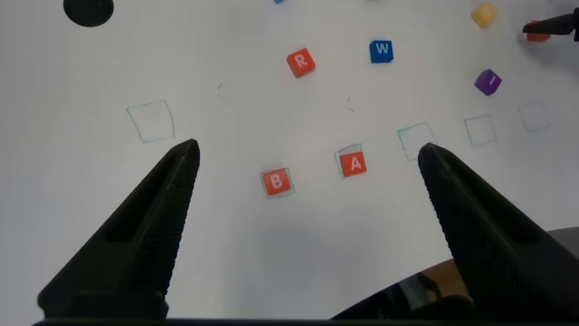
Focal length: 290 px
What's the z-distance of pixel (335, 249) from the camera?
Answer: 0.405 meters.
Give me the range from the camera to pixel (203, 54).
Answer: 0.398 meters.
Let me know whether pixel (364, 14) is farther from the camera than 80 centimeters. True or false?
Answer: False.
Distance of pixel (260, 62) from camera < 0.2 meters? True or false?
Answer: False.
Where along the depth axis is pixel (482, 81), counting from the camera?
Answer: 0.465 meters.
